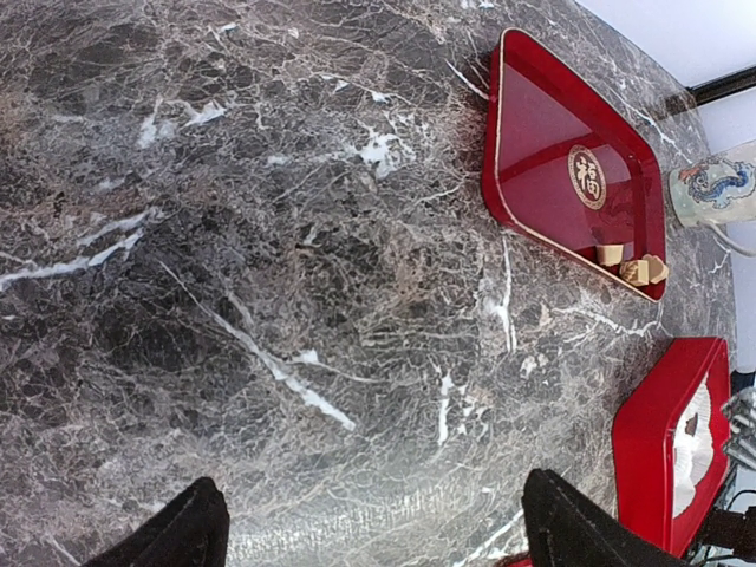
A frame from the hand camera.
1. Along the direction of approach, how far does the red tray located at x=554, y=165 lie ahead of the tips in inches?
8.8
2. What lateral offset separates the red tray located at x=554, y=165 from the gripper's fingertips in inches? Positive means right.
+5.3
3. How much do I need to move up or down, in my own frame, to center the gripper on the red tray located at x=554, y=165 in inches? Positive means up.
+2.3
